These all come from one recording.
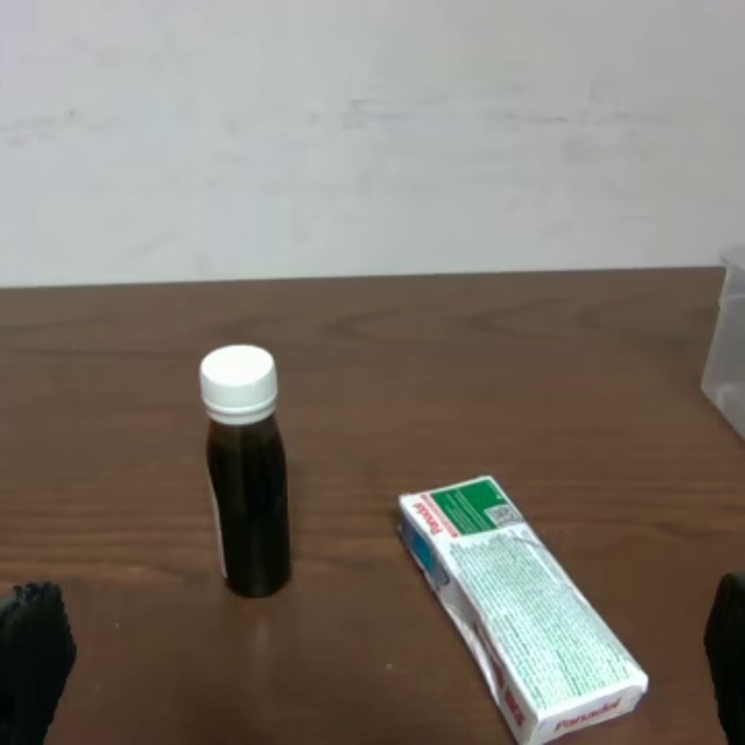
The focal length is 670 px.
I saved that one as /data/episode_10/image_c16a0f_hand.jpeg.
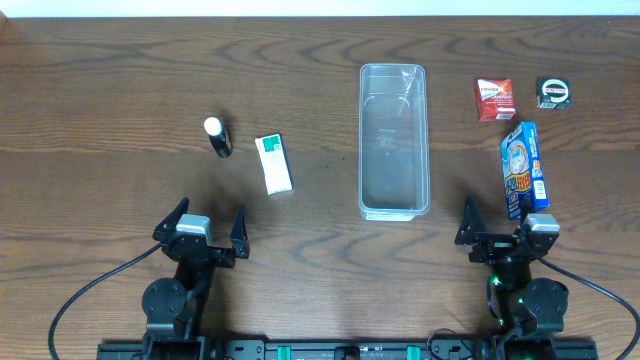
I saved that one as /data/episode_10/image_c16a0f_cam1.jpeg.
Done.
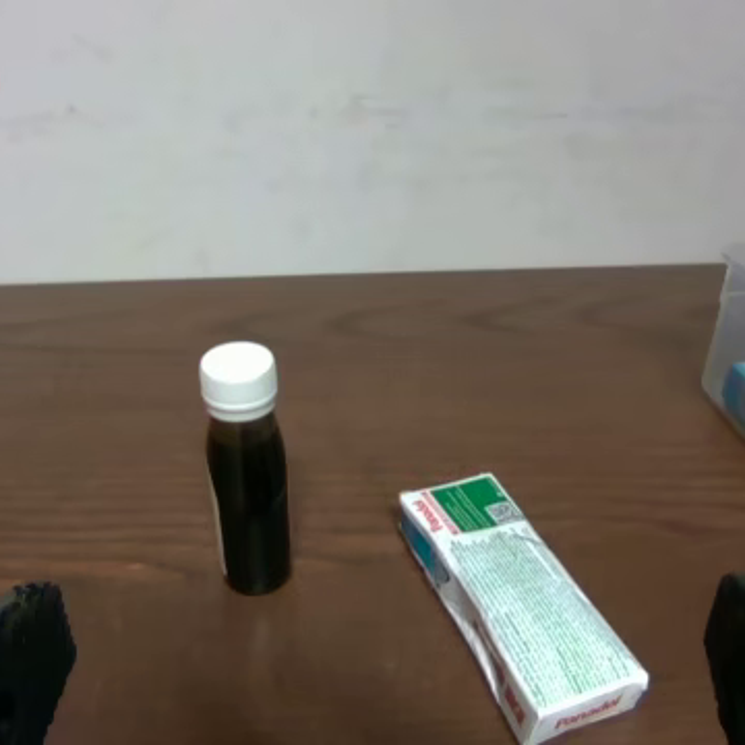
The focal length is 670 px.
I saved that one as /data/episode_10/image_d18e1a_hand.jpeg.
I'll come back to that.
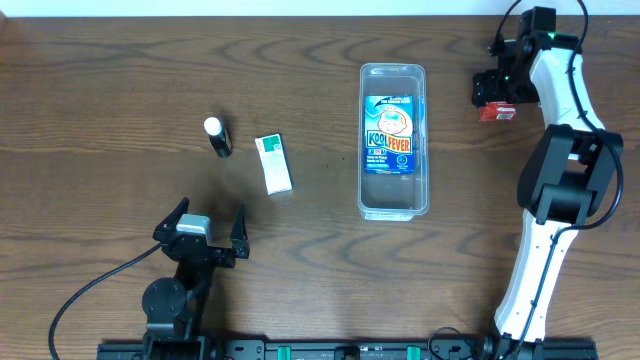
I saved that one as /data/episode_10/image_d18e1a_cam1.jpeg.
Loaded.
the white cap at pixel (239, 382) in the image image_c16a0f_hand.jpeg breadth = 2.8 cm
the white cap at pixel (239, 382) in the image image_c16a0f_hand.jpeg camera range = 25.5 cm
